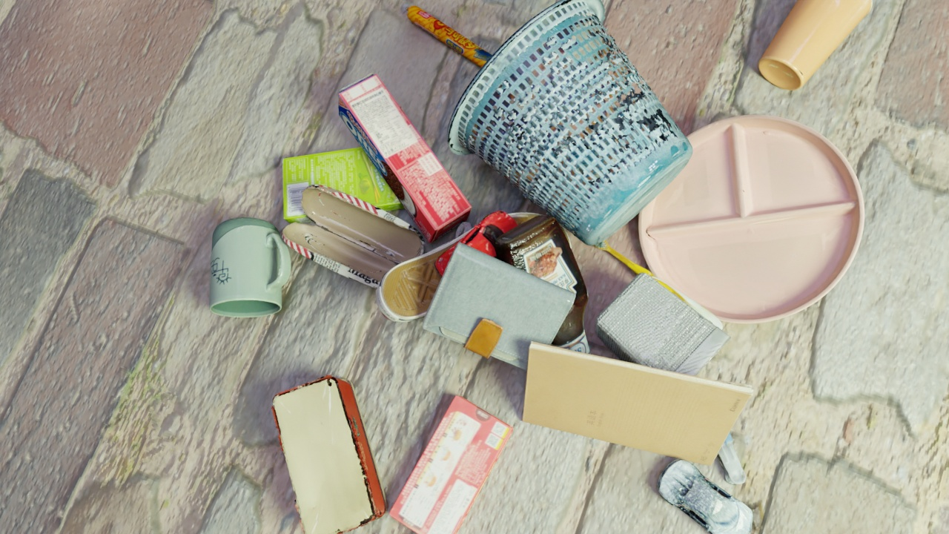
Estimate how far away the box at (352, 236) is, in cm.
80.9
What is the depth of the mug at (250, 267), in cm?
81.8
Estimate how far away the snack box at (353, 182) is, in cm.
86.6
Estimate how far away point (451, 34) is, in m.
0.887
